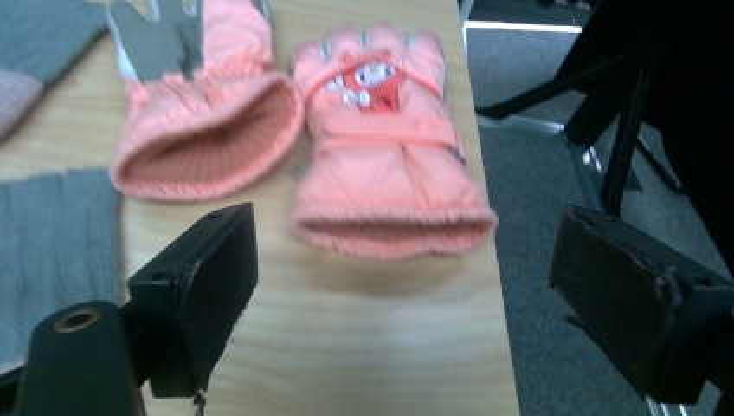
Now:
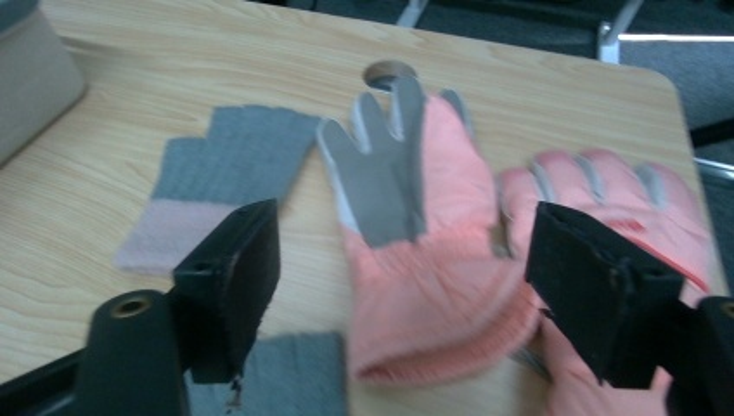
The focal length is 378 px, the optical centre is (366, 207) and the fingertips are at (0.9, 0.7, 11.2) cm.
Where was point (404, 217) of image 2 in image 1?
[181, 60]
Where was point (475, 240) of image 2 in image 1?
[248, 69]
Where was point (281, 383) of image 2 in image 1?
[39, 210]
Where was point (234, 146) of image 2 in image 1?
[5, 24]
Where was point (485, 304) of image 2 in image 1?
[240, 99]
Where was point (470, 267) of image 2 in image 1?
[234, 82]
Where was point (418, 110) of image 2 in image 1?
out of view
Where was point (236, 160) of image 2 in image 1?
[6, 35]
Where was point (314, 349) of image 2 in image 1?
[83, 181]
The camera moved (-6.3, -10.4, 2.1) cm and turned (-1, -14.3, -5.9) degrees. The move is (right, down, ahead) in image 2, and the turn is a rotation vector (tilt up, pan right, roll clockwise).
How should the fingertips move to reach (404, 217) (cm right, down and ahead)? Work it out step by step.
In image 1: (181, 60)
Lens distortion: small
With the camera's turn undone = (181, 60) rotated by (1, 14.3, 5.9) degrees = (301, 52)
Disparity in y = 52 − 217 = -165 px
Pixels from centre = 52 − 207 = -155 px
Depth = (focal length × move down − pixels from centre × move ahead) ÷ disparity = (378 × (-10.4) − (-155) × 2.1) ÷ (-165) = (-3931.2 − (-325.5)) ÷ (-165) = -3605.7 ÷ (-165) = 21.9 cm
Right of the camera = (x − centre x) × depth ÷ focal length = (404 − 366) × 21.9 ÷ 378 = 2.2 cm
Down from the camera = (y − centre y) × depth ÷ focal length = (217 − 207) × 21.9 ÷ 378 = 0.6 cm
Offset = (right, down, depth) − fingertips = (2.2, 0.6, 21.9) − (0.9, 0.7, 11.2) = (1.3, -0.1, 10.7) cm
Is that point where the fingertips would close? no
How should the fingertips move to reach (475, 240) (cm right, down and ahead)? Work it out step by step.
In image 1: (248, 69)
Lens distortion: small
With the camera's turn undone = (248, 69) rotated by (1, 14.3, 5.9) degrees = (360, 61)
Disparity in y = 61 − 240 = -179 px
Pixels from centre = 61 − 207 = -146 px
Depth = (focal length × move down − pixels from centre × move ahead) ÷ disparity = (378 × (-10.4) − (-146) × 2.1) ÷ (-179) = (-3931.2 − (-306.6)) ÷ (-179) = -3624.6 ÷ (-179) = 20.2 cm
Right of the camera = (x − centre x) × depth ÷ focal length = (475 − 366) × 20.2 ÷ 378 = 5.8 cm
Down from the camera = (y − centre y) × depth ÷ focal length = (240 − 207) × 20.2 ÷ 378 = 1.8 cm
Offset = (right, down, depth) − fingertips = (5.8, 1.8, 20.2) − (0.9, 0.7, 11.2) = (4.9, 1.1, 9.0) cm
Is that point where the fingertips would close? no
